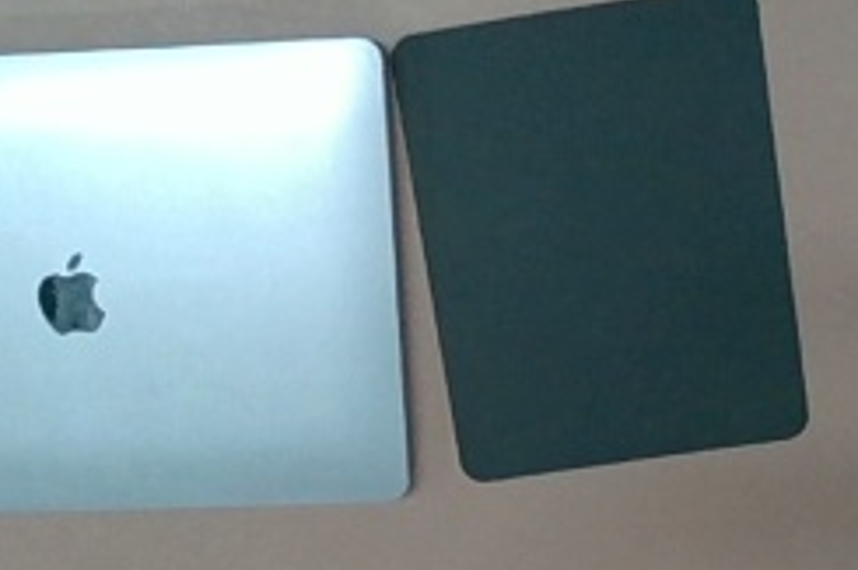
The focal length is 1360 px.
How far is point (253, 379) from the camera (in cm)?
63.1
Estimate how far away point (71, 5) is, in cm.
60.8
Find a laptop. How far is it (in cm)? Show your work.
Pixel: (50, 278)
Endpoints: (52, 53), (74, 507)
Apparent size = sqrt((74 - 52)^2 + (507 - 53)^2) = 455 px
True size: about 21.1 cm
Depth = focal length * true size / apparent size = 1360 * 21.1 / 455 = 63.1 cm
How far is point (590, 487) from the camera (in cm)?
64.4
